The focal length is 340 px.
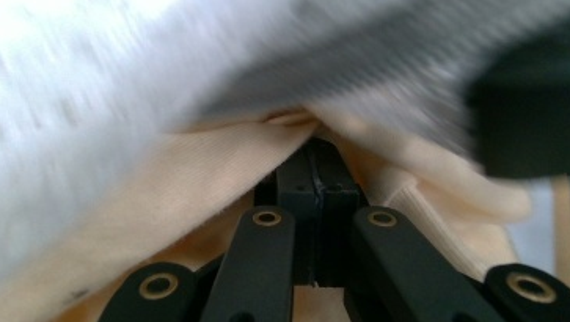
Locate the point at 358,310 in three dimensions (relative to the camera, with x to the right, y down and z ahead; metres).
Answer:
(0.015, 0.031, 0.072)

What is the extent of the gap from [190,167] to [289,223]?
0.04 metres

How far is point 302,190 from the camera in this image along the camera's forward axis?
0.08 meters

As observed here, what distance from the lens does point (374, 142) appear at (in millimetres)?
105

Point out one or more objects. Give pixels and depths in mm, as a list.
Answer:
- cream garment (195, 176): 96 mm

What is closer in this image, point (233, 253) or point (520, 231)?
point (233, 253)

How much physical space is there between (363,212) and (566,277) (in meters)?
0.20

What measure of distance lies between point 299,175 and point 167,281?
0.04 metres

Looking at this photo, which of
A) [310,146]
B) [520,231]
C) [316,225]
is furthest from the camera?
[520,231]

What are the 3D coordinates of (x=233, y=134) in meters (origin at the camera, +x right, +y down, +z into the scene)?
(-0.015, -0.008, 0.096)

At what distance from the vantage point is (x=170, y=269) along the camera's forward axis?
0.06m

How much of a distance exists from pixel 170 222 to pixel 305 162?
0.141 feet

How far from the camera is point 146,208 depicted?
97 mm

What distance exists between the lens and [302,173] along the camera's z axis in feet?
0.30

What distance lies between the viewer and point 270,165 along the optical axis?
0.10 metres

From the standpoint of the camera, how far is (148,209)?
9.7 cm

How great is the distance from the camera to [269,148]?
0.321 feet

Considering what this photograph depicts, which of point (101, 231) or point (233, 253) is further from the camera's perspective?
point (101, 231)
